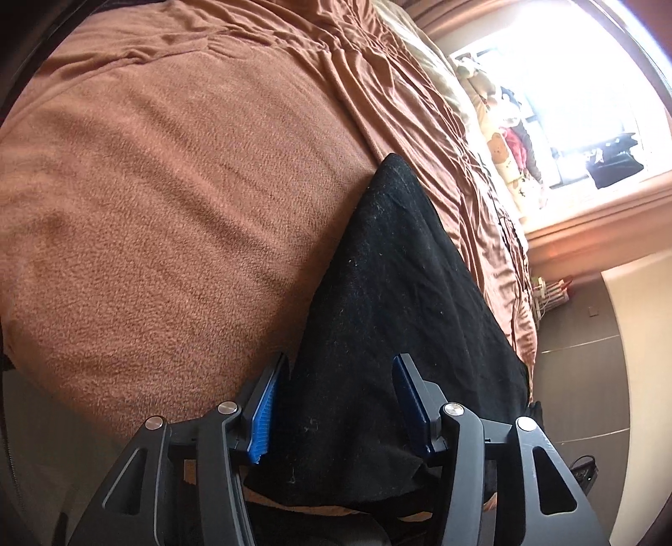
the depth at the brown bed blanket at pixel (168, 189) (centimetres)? I'd say 10.7 centimetres.
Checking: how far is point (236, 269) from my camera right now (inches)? 5.1 inches or so.
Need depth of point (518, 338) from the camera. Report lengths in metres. Its depth is about 0.642 metres.
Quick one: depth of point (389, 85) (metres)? About 0.394 metres from the camera.
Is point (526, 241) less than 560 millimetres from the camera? No
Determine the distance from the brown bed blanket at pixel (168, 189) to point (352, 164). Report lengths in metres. Somewhere around 0.180 metres.
